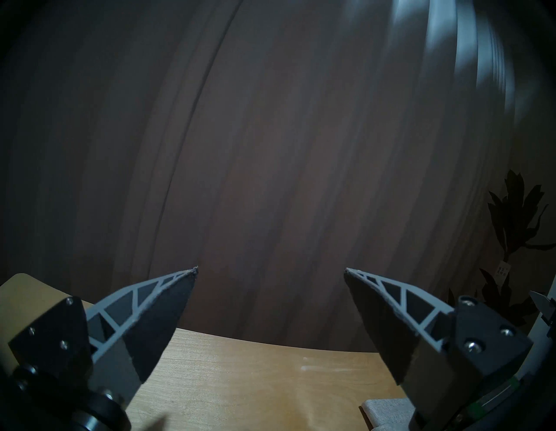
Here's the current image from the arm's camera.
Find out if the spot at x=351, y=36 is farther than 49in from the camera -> no
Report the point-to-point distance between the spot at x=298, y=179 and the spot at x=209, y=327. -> 28.8in
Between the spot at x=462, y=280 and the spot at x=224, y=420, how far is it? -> Roughly 60.5in.
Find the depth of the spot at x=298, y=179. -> That's 31.5in.
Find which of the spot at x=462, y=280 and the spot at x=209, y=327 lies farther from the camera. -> Farther: the spot at x=462, y=280
